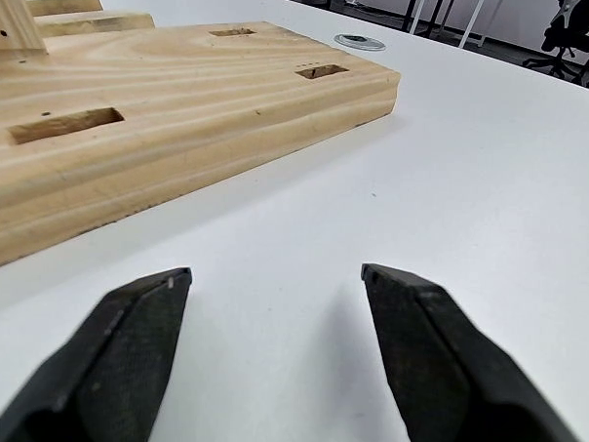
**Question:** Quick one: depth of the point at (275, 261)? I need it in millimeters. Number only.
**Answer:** 125

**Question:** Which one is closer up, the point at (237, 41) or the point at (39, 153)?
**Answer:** point at (39, 153)

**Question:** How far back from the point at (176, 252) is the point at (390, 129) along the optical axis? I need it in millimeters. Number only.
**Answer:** 113

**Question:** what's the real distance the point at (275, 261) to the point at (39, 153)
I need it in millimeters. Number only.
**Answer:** 96

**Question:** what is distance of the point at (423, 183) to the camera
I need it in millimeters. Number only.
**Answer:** 184

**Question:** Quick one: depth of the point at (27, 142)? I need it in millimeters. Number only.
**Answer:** 110

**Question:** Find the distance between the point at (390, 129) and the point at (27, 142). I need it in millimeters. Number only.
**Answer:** 218

